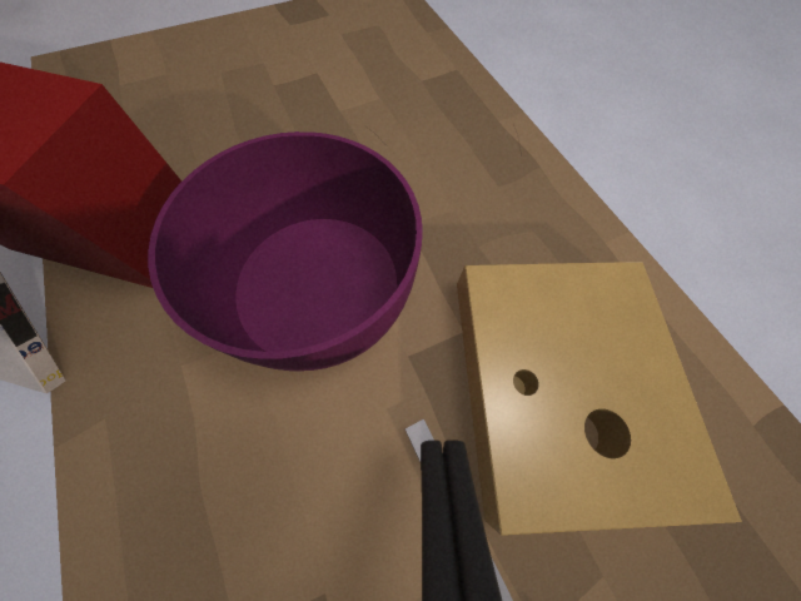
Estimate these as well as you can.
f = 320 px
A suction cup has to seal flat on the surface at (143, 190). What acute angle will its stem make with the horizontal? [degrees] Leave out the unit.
0
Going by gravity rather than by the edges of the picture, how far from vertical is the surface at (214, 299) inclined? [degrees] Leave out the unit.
11
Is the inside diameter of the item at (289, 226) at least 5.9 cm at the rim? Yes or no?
Yes
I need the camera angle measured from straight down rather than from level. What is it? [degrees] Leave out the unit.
23
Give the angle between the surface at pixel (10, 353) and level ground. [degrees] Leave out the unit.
56
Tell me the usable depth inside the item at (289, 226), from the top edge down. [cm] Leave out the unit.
5.3
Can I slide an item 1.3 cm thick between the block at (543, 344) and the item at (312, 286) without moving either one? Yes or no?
Yes
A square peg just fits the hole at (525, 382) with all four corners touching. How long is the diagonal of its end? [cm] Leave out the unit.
1.1
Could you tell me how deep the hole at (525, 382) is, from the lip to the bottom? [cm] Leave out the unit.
1.6
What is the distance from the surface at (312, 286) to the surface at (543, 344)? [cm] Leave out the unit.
12.2
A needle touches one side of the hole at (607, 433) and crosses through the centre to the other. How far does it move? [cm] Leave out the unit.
1.9
